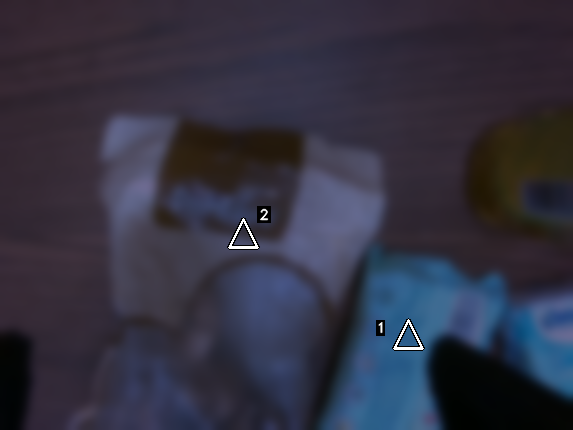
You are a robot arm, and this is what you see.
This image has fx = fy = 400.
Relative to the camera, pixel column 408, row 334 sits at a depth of 21.2 cm.
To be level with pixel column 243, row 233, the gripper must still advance 11.0 cm.
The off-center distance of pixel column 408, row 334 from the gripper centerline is 9.0 cm to the right.
